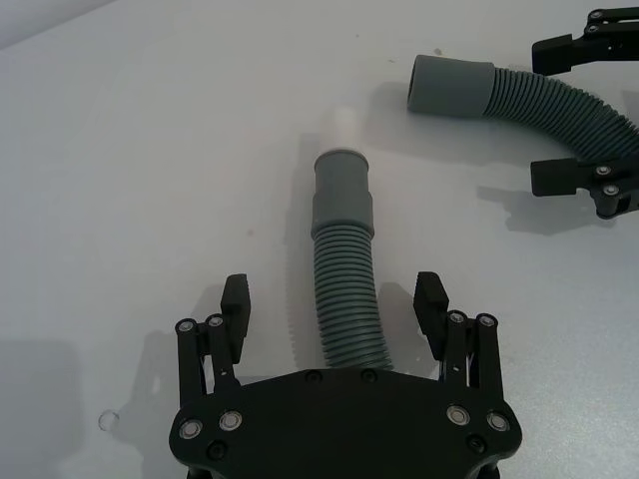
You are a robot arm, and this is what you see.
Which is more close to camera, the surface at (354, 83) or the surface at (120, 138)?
The surface at (120, 138)
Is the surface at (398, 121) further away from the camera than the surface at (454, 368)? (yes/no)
Yes
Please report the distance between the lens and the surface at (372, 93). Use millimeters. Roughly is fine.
189 mm
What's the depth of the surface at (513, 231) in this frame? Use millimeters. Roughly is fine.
168 mm
